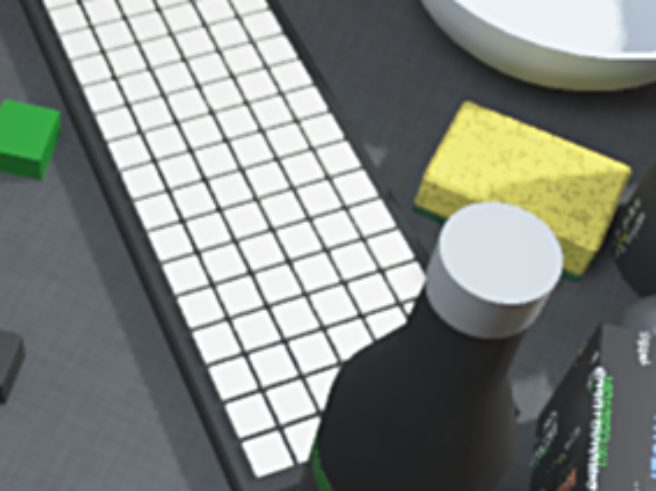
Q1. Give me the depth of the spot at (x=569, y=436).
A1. ~476 millimeters

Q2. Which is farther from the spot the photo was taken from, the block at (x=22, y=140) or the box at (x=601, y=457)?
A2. The block

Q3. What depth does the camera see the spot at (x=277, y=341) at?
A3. ~526 millimeters

